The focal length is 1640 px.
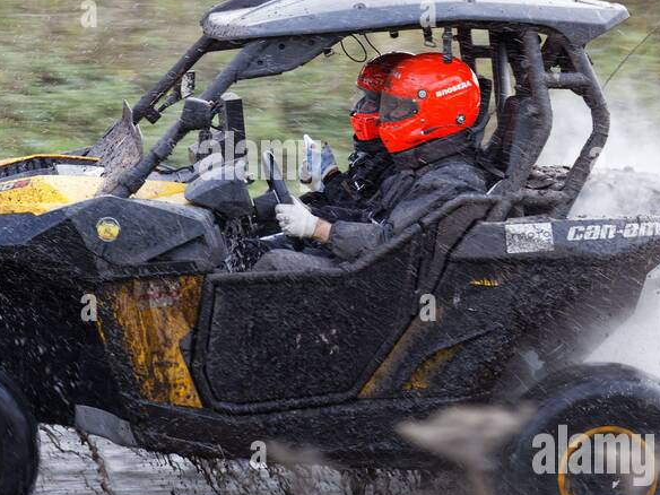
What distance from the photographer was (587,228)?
5.59m

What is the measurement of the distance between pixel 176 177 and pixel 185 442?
97 centimetres

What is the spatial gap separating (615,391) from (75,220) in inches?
74.2

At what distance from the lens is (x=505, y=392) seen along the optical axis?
5.69 meters

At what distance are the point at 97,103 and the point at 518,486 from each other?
641 cm

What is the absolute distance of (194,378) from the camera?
544 cm

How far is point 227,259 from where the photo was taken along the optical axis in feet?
18.1

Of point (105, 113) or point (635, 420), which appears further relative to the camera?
point (105, 113)

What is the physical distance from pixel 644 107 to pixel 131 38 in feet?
12.4

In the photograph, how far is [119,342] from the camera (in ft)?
17.7

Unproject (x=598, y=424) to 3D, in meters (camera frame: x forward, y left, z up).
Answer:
(5.56, -0.90, -0.59)

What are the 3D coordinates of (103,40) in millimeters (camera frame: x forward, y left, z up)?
(12021, 1672, 1530)

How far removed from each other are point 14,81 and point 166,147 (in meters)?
6.51

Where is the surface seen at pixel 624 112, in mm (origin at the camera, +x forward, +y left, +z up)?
(11787, -2098, 965)

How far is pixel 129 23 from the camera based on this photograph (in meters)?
12.3

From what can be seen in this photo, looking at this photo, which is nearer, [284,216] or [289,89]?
[284,216]

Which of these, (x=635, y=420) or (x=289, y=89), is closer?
(x=635, y=420)

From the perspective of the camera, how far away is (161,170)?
594 cm

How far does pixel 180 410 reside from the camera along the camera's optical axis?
5.44m

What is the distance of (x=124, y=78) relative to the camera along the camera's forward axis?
38.2 ft

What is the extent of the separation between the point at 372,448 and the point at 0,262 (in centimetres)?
140
